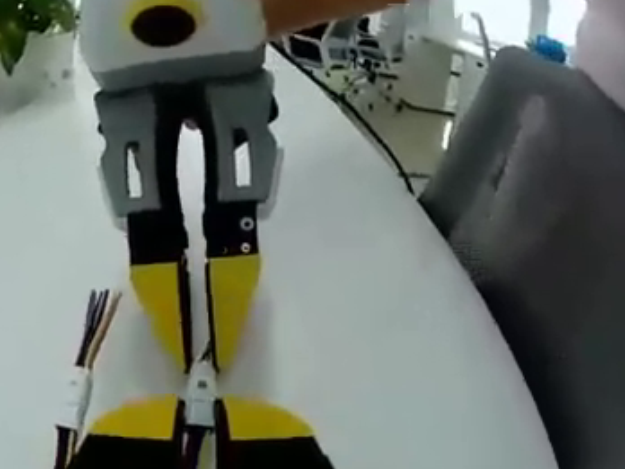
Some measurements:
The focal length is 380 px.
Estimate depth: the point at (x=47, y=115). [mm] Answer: 447 mm
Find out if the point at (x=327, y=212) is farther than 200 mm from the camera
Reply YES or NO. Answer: YES
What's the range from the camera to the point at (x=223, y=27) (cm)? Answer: 12.3 cm
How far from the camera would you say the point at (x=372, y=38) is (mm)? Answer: 3357 mm
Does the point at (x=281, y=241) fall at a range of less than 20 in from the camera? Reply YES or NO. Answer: YES
